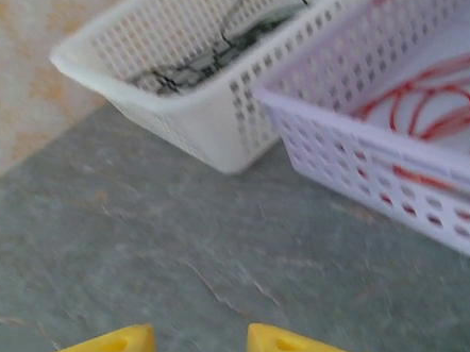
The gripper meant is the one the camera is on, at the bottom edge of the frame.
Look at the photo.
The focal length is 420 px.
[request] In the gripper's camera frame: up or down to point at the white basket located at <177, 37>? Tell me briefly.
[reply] I'd say up.
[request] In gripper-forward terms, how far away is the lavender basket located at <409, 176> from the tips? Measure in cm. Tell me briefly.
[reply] Around 12.6 cm to go.
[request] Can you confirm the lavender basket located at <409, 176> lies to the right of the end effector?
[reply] yes
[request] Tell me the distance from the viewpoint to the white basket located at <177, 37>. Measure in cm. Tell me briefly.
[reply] 48.7 cm from the camera.
